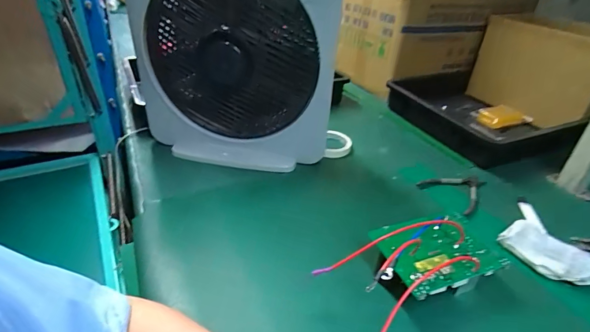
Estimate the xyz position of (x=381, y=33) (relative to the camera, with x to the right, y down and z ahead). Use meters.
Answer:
(0.245, -0.376, 0.994)

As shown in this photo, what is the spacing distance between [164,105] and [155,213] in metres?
0.23

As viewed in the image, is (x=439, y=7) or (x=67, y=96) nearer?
(x=67, y=96)

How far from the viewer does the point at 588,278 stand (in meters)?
0.50

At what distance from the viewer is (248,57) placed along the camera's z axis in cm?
57.3

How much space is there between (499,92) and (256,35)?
1062mm

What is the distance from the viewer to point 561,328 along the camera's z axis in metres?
0.45

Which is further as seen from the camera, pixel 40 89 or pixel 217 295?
pixel 40 89

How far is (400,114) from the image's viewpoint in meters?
0.93

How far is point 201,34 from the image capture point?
0.58m

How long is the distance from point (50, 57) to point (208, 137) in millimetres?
396

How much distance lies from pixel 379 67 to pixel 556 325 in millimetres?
809

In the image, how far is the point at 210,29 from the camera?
564 millimetres

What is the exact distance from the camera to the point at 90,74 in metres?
0.77

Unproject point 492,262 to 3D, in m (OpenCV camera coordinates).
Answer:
(0.261, 0.127, 0.462)

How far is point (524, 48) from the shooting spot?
1093mm

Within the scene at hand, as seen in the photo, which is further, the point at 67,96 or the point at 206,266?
the point at 67,96

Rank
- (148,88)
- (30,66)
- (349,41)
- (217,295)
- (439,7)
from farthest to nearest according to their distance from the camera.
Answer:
(349,41), (439,7), (30,66), (148,88), (217,295)

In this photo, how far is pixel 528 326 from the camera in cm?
44.3

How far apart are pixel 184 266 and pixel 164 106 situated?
0.31m

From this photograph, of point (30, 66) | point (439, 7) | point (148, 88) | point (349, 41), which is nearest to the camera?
point (148, 88)

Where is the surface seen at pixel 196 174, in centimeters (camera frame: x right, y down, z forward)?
(-18.9, 1.6, 66.7)

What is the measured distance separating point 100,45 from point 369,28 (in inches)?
28.17
